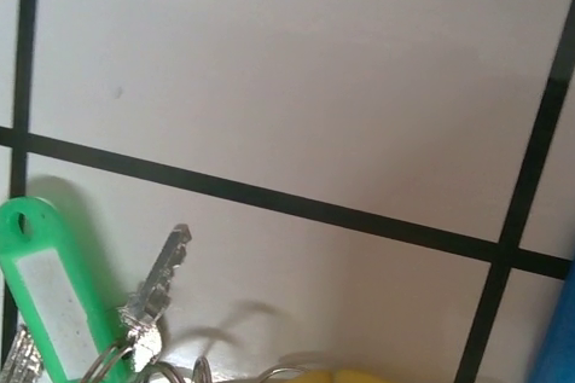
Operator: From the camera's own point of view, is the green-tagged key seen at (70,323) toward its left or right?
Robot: left
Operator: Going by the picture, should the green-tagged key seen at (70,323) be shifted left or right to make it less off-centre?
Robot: right
